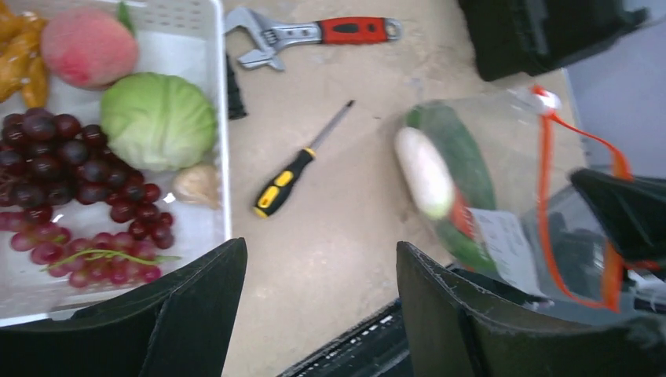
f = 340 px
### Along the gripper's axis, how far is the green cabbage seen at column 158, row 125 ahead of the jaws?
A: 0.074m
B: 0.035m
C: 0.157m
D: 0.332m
C

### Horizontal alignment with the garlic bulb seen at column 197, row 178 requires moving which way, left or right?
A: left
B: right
A

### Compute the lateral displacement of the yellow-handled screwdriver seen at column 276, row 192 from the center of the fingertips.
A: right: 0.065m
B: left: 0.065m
B

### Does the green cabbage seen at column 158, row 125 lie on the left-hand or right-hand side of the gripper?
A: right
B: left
B

